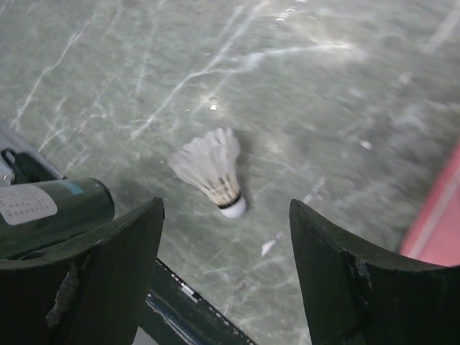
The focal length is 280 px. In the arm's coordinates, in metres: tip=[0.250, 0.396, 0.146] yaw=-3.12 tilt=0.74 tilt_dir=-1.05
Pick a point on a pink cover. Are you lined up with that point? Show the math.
Pink cover: pixel (432, 241)
Going straight down, the gripper lands at: (286, 161)
Offset right in the image ≈ 0.117 m
Offset up in the image ≈ -0.045 m
Image right, in the arm's axes = (cos(yaw), sin(yaw)) = (cos(-3.12), sin(-3.12)) = (-1.000, -0.022)
Image up, in the arm's axes = (-sin(yaw), cos(yaw)) = (0.022, -1.000)
Move = offset right * image right + offset up * image up = 0.117 * (-1.000, -0.022) + (-0.045) * (0.022, -1.000) = (-0.118, 0.042) m
New position = tip + move = (0.250, 0.396) + (-0.118, 0.042) = (0.132, 0.438) m
Distance to move = sqrt((-0.118)^2 + 0.042^2) = 0.125 m
Lined up (within 0.02 m)? 0.125 >= 0.02, so no
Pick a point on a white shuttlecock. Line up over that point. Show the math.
White shuttlecock: pixel (205, 163)
Going straight down, the gripper lands at: (286, 161)
Offset right in the image ≈ -0.069 m
Offset up in the image ≈ -0.003 m
Image right, in the arm's axes = (cos(yaw), sin(yaw)) = (cos(-3.12), sin(-3.12)) = (-1.000, -0.022)
Image up, in the arm's axes = (-sin(yaw), cos(yaw)) = (0.022, -1.000)
Move = offset right * image right + offset up * image up = -0.069 * (-1.000, -0.022) + (-0.003) * (0.022, -1.000) = (0.069, 0.005) m
New position = tip + move = (0.250, 0.396) + (0.069, 0.005) = (0.319, 0.401) m
Distance to move = sqrt(0.069^2 + 0.005^2) = 0.069 m
Lined up before the move (within 0.02 m)? 0.069 >= 0.02, so no
